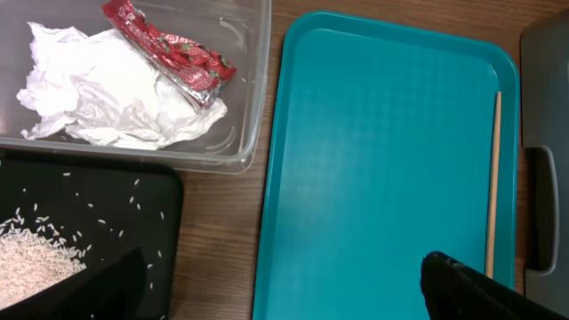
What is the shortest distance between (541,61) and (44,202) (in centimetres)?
59.4

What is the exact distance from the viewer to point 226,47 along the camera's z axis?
1.074ft

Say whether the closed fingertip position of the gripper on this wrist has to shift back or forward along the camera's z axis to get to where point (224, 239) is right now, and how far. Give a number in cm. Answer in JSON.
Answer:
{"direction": "forward", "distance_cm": 21.7}

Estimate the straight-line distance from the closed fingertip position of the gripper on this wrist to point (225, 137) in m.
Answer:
0.24

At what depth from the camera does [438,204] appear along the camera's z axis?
1.142ft

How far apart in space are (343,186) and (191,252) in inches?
7.19

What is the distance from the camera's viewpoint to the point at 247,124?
31.7cm

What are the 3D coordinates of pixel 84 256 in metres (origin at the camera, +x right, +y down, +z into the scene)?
(-0.201, 0.095, 0.286)

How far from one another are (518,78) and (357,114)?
22.3 cm

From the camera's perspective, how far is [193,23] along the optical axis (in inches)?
12.82

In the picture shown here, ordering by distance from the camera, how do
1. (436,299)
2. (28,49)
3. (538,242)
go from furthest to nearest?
(538,242), (28,49), (436,299)

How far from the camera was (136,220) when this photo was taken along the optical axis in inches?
11.69

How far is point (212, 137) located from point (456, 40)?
12.68 inches

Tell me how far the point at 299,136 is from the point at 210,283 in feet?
0.61

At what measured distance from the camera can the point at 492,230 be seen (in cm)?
35.0

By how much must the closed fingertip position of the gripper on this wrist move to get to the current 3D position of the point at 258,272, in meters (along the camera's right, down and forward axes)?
(-0.027, 0.083, 0.208)

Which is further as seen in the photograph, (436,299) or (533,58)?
(533,58)

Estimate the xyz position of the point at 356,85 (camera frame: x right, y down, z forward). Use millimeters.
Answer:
(86, -91, 348)

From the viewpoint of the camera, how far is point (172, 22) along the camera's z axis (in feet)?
1.06

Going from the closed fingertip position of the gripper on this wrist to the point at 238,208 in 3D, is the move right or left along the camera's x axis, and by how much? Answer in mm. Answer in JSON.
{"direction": "left", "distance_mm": 50}

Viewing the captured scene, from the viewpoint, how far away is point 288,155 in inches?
12.94

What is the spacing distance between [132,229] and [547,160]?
483 millimetres

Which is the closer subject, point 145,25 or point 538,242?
point 145,25

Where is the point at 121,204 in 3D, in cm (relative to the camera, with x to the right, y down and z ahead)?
(-16.9, 4.4, 29.6)

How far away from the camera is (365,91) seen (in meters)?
0.35

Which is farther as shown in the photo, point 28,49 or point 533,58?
point 533,58

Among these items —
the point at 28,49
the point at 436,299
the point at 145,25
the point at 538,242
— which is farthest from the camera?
the point at 538,242
